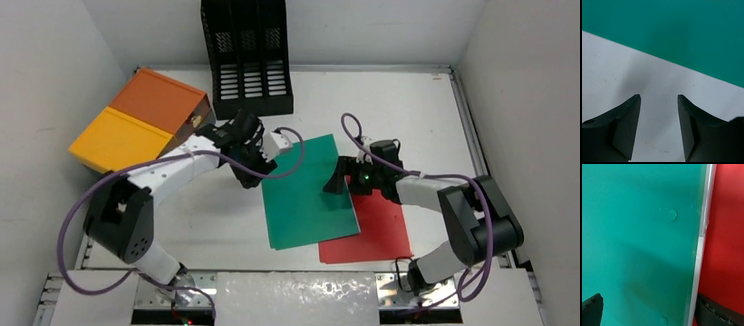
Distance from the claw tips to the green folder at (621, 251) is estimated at 5.2cm.
